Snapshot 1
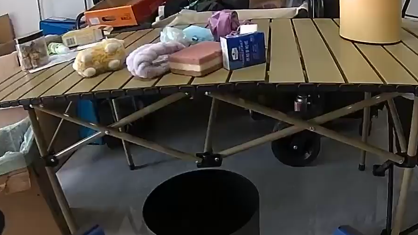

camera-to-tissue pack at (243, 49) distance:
22 inches
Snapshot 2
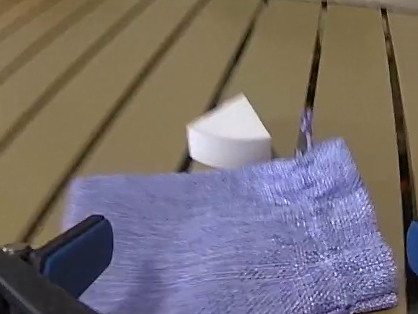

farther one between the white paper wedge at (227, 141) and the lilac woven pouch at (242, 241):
The white paper wedge
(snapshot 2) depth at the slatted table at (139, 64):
13 inches
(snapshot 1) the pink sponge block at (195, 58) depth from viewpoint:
21 inches
